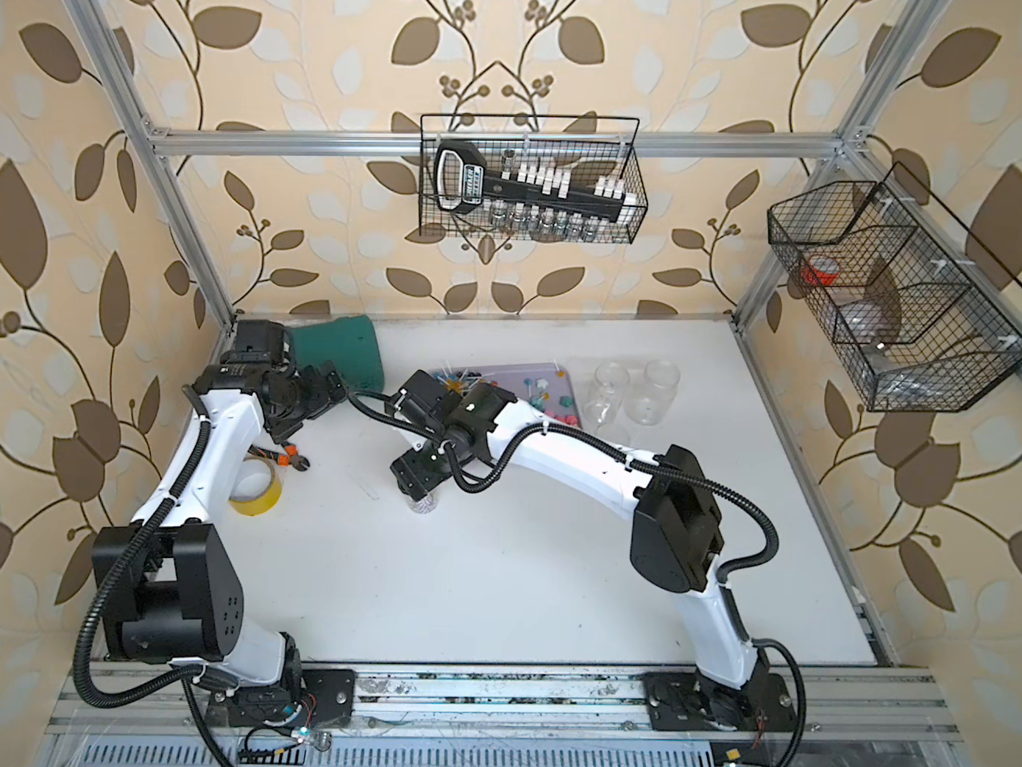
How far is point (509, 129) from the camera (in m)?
0.930
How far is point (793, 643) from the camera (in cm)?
68.9
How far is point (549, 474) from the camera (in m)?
0.581
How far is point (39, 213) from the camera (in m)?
0.719
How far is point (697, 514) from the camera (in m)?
0.546
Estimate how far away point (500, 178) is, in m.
0.857
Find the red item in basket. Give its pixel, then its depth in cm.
(823, 273), 82.5 cm
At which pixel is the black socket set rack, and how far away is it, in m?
(527, 201), 0.871 m
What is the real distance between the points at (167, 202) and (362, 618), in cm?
87.0
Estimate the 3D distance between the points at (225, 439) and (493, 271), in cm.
76.2
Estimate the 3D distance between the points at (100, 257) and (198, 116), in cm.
29.1
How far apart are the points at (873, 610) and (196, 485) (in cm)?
103.0
